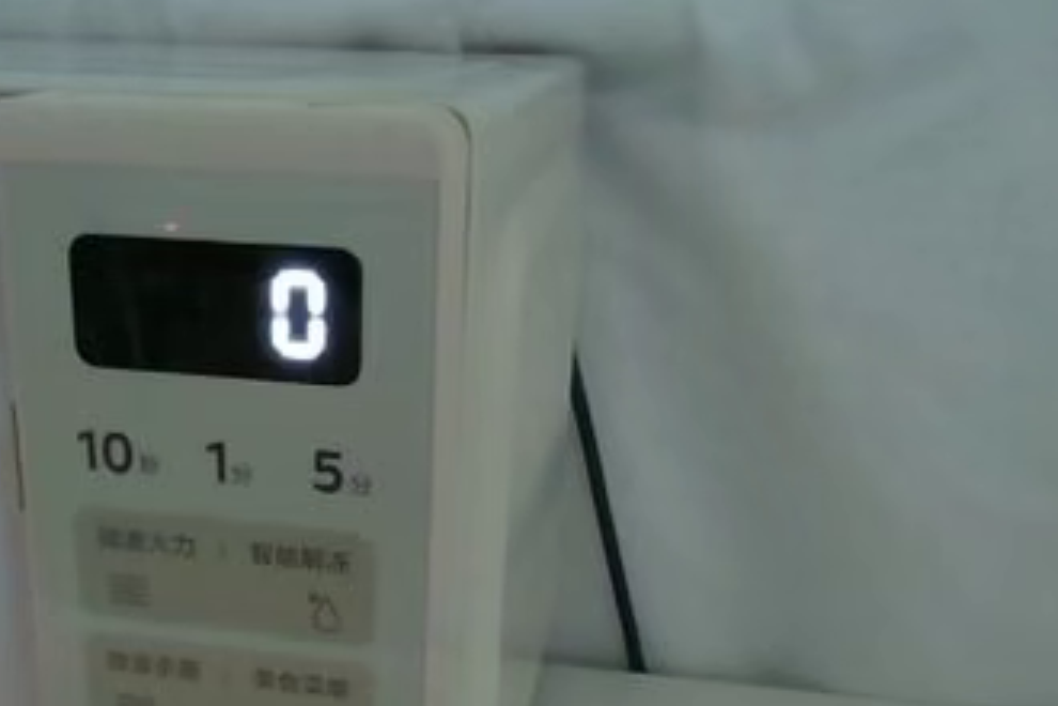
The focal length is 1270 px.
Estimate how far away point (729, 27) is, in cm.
44.4
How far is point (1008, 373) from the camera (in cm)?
47.3
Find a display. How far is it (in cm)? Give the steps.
Position in the image: (187, 309)
Edge pixels: (72, 301), (360, 318)
Size in the image = √((360 - 72)² + (318 - 301)²) = 289 px
Physical size ≈ 5.2 cm
Depth = focal length · physical size / size in the image = 1270 · 5.2 / 289 = 22.9 cm
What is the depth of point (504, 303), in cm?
26.6
